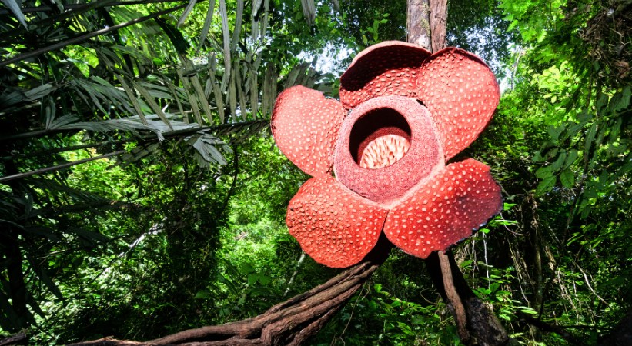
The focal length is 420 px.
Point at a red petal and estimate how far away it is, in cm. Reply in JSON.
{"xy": [444, 209], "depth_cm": 111.6}
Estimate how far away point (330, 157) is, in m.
1.374
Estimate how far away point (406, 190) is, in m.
1.178
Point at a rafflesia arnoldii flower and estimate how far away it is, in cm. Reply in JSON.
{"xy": [390, 154], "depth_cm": 128.4}
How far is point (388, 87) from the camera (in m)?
1.348
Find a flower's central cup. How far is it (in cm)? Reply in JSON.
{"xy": [386, 148], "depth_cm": 129.6}
